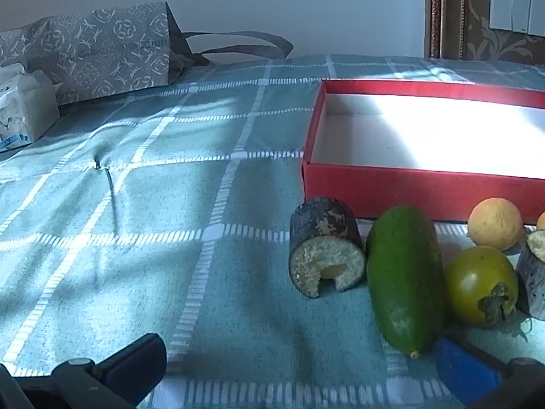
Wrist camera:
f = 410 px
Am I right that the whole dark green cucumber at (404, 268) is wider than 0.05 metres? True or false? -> false
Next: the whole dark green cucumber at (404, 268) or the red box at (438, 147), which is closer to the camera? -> the whole dark green cucumber
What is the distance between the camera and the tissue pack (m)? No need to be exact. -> 0.37 metres
